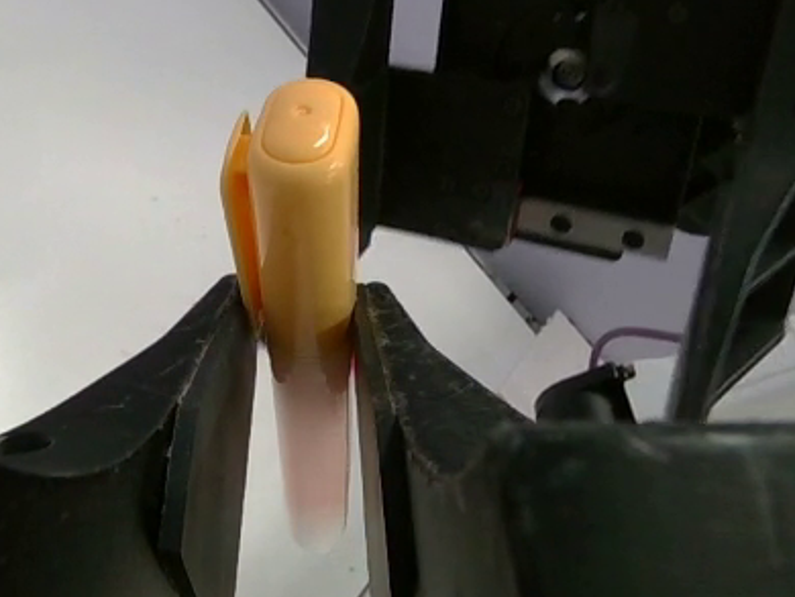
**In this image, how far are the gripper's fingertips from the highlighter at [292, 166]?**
49 mm

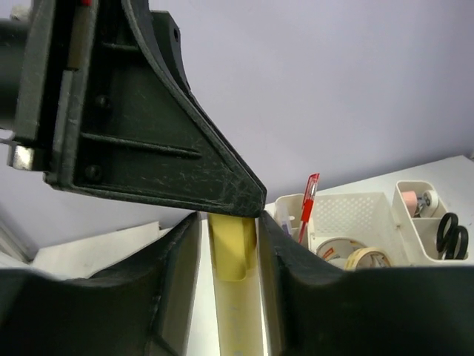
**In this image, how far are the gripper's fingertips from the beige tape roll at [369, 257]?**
327 mm

